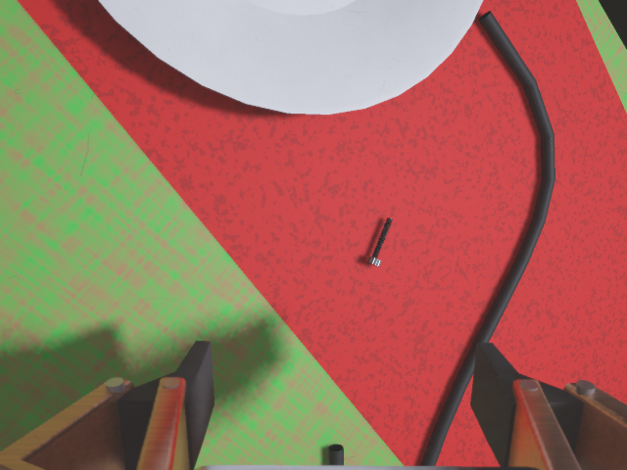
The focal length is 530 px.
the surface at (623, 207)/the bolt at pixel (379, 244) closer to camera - the bolt at pixel (379, 244)
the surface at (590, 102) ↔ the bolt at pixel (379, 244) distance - 0.15 m
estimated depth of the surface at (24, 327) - 0.18 m
